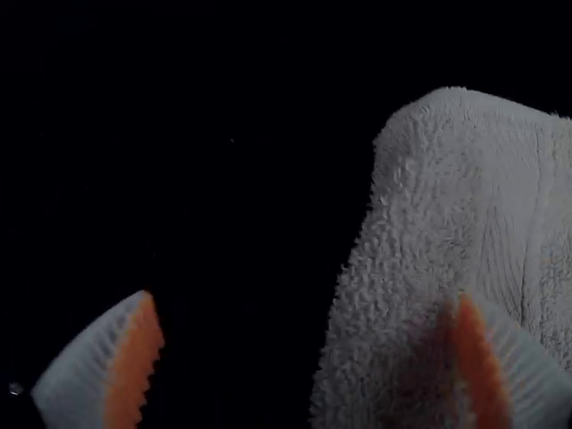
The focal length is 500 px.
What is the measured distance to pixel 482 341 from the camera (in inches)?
4.14

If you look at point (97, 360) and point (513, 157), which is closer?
point (97, 360)

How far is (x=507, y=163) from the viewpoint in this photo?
0.433 feet

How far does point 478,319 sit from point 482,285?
0.014 metres

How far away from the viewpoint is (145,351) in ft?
0.367

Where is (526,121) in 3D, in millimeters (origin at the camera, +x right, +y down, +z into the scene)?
(68, -32, 140)

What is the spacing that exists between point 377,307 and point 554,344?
0.172 feet

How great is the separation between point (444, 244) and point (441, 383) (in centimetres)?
3.6

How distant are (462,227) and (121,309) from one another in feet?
0.295

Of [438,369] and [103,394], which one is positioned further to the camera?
[438,369]

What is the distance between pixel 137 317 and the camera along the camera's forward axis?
113 millimetres

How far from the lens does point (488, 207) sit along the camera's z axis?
12.6cm

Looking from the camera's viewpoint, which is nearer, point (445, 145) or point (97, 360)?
point (97, 360)

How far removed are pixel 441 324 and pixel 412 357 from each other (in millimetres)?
12

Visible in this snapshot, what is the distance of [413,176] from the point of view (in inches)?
5.05

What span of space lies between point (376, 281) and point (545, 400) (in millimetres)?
53

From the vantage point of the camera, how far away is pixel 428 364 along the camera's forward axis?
11.9 centimetres

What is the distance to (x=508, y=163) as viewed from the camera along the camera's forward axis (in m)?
0.132

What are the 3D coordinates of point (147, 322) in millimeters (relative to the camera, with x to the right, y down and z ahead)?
(-41, 25, 114)

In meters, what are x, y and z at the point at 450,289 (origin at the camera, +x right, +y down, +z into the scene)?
(0.036, 0.017, 0.122)

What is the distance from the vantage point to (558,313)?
118mm
